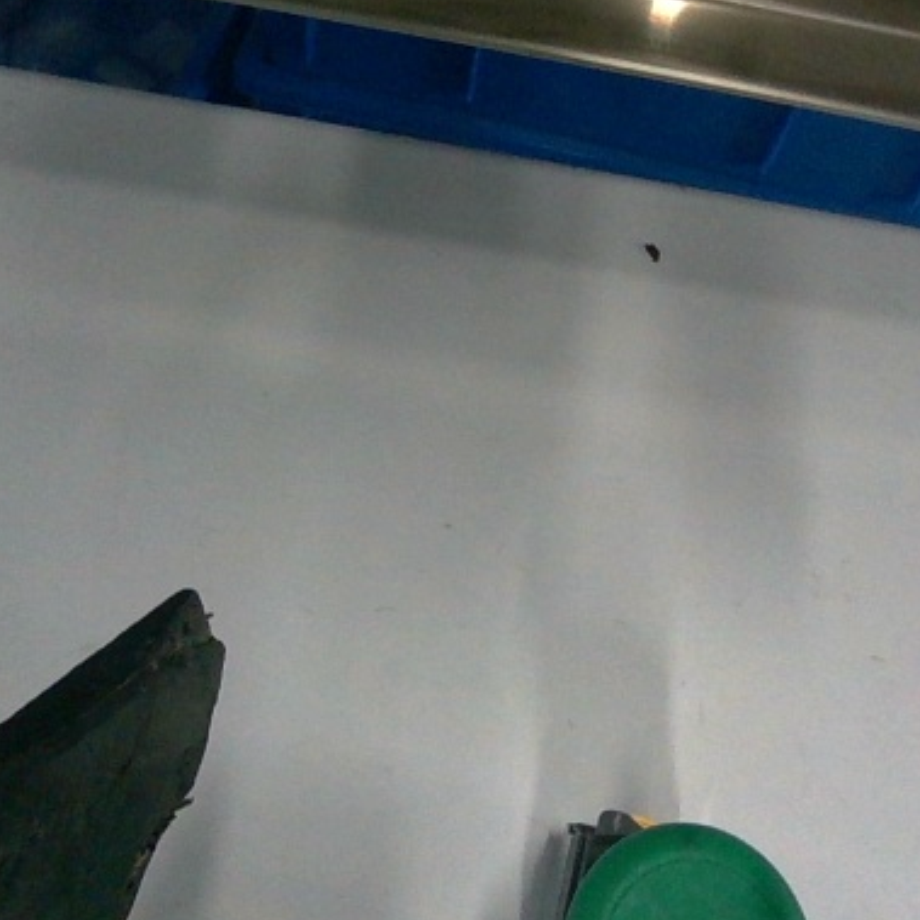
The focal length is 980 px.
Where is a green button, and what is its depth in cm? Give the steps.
Position in the image: (685, 901)
Opposite edges: (574, 896), (794, 896)
Size in the image = 794 − 574 = 220 px
Real size ≈ 3.2 cm
Distance from the camera = focal length × real size ÷ size in the image = 980 × 3.2 ÷ 220 = 14.3 cm
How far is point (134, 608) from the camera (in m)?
0.225
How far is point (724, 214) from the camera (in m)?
0.291
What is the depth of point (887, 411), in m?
0.269
